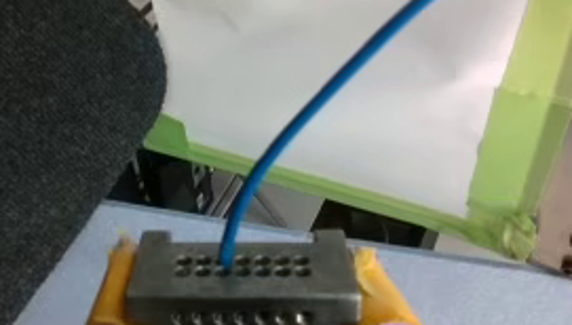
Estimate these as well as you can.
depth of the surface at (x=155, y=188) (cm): 95.2
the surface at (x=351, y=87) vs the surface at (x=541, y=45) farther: surface at (x=351, y=87)
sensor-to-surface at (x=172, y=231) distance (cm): 53.1
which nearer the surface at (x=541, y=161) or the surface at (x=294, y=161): surface at (x=541, y=161)
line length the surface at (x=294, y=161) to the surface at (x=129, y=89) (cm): 14.3
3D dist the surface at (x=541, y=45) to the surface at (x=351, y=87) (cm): 12.1
